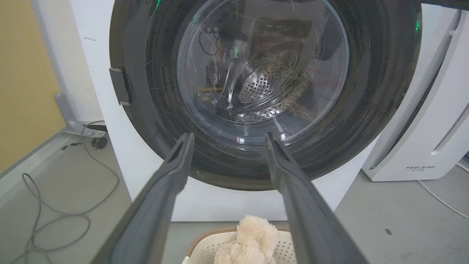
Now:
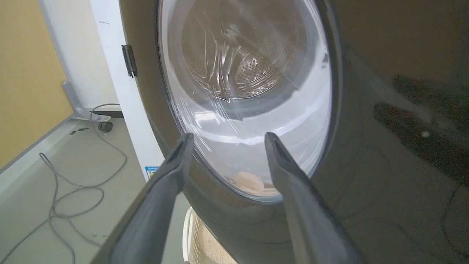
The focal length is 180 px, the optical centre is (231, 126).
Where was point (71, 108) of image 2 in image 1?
[64, 121]
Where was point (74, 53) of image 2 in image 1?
[70, 64]
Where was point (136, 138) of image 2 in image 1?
[126, 168]
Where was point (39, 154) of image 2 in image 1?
[22, 174]
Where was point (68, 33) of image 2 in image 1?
[64, 43]
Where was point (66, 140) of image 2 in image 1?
[56, 156]
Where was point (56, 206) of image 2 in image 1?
[36, 237]
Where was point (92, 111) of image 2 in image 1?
[86, 125]
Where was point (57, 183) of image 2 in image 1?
[40, 208]
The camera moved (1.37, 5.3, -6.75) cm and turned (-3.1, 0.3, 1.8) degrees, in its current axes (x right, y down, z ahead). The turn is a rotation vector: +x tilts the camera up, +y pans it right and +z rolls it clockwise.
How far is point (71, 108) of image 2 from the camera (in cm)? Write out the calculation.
In image 1: (64, 121)
Lens distortion: too large to triangulate
Depth by eye ≈ 91.2 cm
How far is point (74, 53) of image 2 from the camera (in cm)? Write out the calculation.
In image 1: (70, 64)
Lens distortion: too large to triangulate
Depth by eye ≈ 83.5 cm
